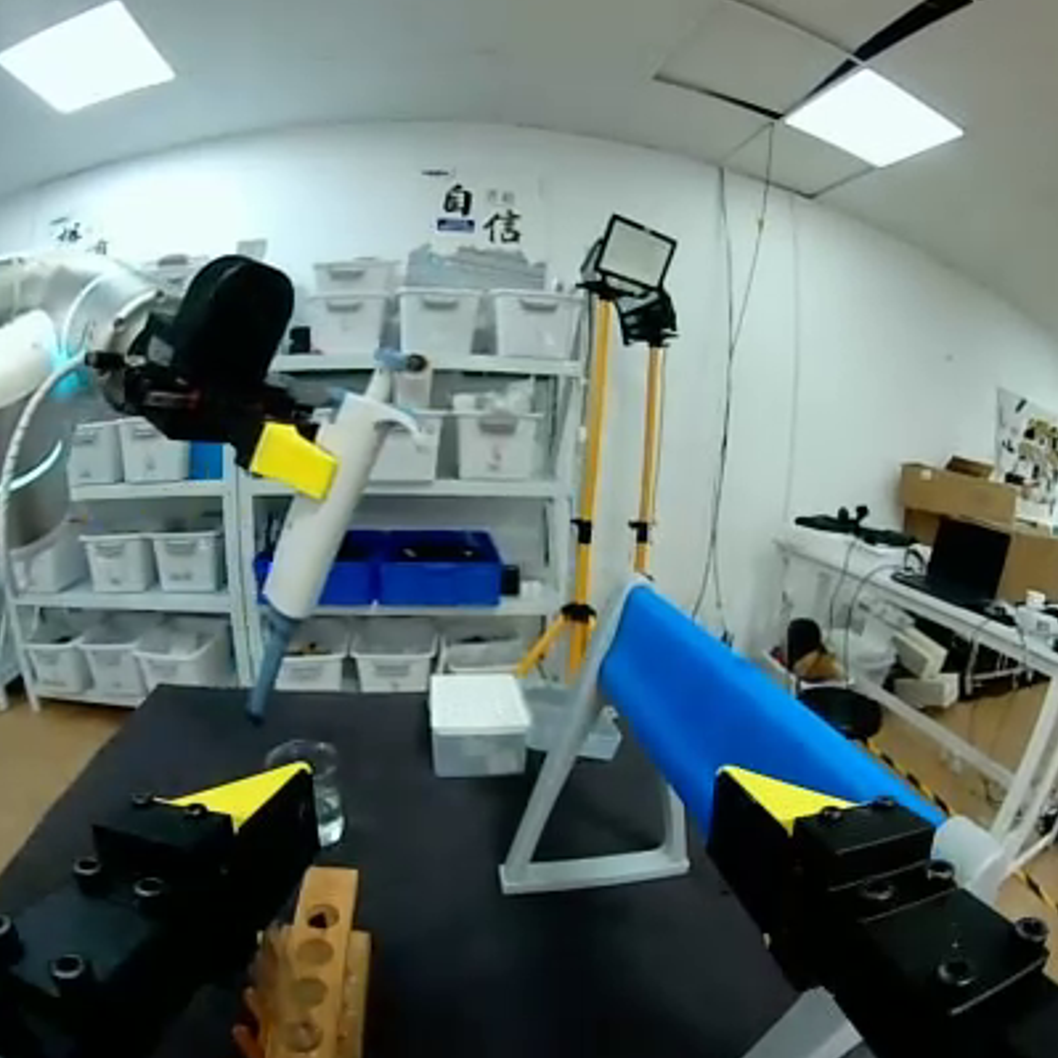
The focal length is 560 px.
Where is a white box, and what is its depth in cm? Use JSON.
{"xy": [481, 714], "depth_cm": 59.5}
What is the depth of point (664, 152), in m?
2.075
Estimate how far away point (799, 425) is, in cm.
253.9
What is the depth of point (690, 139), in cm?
190.9
